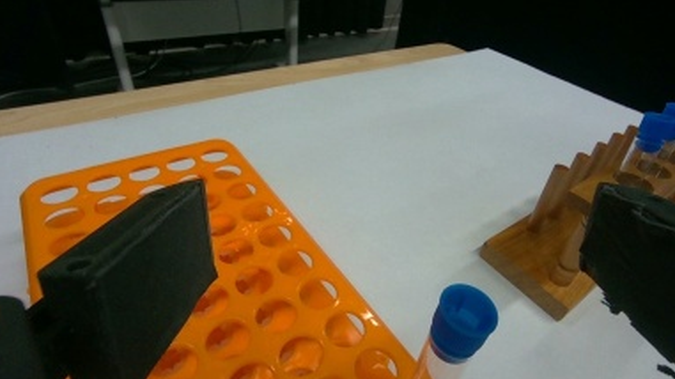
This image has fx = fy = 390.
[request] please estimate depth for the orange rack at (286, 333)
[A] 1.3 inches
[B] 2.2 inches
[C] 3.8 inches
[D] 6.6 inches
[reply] [D] 6.6 inches
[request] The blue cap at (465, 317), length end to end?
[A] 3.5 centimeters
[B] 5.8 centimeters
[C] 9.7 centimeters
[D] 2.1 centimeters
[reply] [D] 2.1 centimeters
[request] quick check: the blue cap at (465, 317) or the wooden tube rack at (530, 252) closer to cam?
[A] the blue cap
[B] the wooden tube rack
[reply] [A] the blue cap
